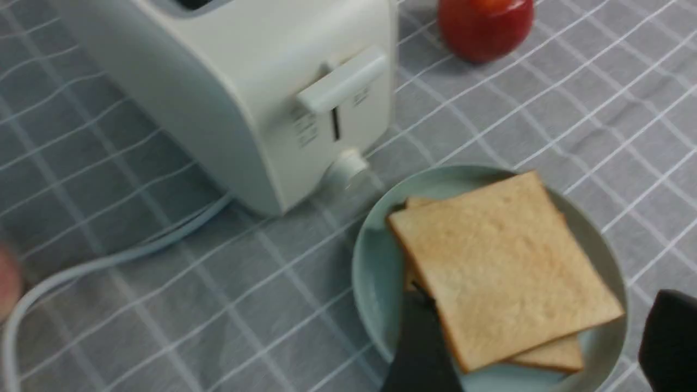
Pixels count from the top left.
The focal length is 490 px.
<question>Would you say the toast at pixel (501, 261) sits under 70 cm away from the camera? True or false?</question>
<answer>True</answer>
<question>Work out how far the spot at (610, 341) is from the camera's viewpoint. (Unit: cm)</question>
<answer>31.1 cm</answer>
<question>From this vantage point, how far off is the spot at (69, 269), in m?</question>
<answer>0.321 m</answer>
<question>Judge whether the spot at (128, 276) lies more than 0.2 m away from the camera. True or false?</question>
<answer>True</answer>
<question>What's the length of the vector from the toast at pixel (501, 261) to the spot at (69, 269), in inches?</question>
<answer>11.0 in</answer>
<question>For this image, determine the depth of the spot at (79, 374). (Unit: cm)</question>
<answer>30.2 cm</answer>
